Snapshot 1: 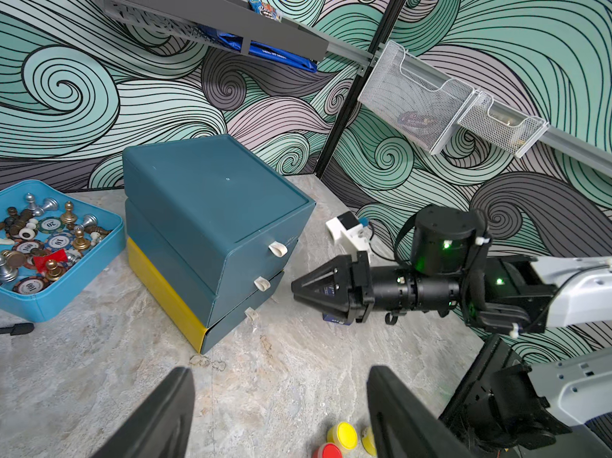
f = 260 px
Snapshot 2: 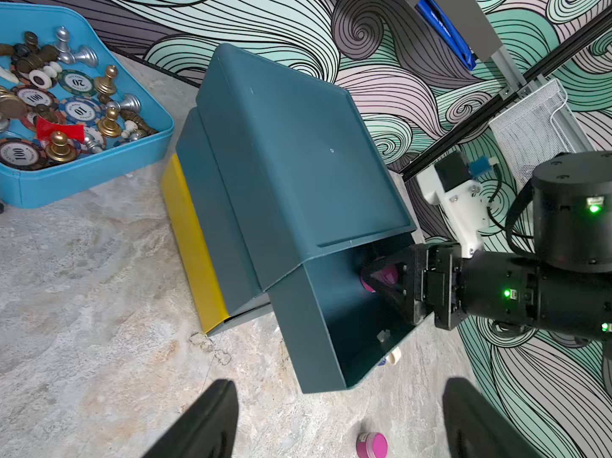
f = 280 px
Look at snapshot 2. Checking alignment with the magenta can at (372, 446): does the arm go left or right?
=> Right
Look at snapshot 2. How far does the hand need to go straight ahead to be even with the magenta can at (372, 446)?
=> 166 mm
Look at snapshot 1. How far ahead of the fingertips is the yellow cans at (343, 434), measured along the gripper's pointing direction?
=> 137 mm
